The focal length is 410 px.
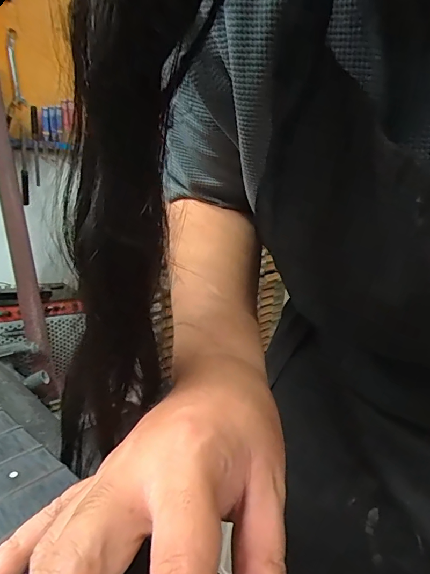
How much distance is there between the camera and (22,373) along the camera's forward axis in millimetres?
1095

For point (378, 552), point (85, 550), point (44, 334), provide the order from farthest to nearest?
1. point (44, 334)
2. point (378, 552)
3. point (85, 550)

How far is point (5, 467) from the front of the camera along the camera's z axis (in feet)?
0.765

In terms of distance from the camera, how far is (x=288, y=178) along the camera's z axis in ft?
0.780

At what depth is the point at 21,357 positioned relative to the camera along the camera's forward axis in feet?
3.567

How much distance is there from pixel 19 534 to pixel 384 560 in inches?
15.74

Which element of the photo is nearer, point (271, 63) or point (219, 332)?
point (271, 63)

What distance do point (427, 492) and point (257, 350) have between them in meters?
0.261

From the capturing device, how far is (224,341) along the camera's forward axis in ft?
0.912

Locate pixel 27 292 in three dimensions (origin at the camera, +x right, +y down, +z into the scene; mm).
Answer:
(-492, 14, 1085)

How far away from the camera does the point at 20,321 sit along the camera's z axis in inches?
45.50

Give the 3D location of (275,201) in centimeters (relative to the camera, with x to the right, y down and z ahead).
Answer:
(3.8, -5.4, 26.1)

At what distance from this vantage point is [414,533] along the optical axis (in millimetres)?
411

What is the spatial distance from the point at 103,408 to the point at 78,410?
0.86 inches

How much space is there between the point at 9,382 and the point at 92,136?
1.463ft

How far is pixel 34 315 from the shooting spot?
111.3 cm

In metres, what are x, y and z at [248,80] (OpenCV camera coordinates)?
(0.018, -0.114, 0.229)

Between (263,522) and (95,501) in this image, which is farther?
(263,522)

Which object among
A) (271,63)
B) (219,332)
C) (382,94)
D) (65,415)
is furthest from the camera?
(219,332)

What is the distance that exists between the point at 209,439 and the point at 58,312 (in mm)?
1114

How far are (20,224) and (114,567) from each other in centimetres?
102.9

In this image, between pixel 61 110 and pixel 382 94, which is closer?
pixel 382 94

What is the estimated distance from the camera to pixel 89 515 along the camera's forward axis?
151 millimetres
